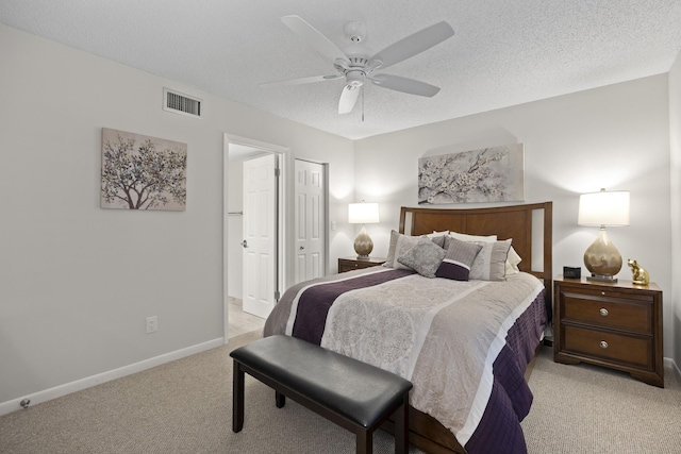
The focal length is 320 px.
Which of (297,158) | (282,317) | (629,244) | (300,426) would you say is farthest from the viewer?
(297,158)

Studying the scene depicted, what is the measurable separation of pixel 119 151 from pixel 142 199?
16.1 inches

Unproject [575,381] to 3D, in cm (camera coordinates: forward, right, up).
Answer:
(251, 184, -121)

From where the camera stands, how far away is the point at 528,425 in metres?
1.95

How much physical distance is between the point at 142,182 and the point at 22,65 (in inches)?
39.9

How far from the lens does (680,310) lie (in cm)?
251

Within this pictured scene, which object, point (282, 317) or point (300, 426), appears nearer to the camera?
point (300, 426)

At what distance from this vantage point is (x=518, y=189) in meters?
3.48

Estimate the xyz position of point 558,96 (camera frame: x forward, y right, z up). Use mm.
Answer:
(3248, 2208, 1328)

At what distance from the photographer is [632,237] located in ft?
9.45

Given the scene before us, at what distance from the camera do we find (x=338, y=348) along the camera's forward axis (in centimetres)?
200

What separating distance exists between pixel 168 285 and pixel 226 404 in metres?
1.25

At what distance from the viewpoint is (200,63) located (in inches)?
102

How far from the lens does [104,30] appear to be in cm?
214

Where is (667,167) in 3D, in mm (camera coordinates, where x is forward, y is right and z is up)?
(2756, 2818, 513)

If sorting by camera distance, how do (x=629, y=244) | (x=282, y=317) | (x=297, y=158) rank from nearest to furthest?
(x=282, y=317) < (x=629, y=244) < (x=297, y=158)

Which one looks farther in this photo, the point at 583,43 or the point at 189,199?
the point at 189,199

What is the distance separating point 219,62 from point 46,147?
1.38 meters

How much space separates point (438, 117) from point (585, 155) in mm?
1569

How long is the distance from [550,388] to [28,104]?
13.9 ft

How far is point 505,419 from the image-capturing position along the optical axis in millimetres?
1461

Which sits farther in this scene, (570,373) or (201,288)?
(201,288)

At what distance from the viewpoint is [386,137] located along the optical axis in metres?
4.61
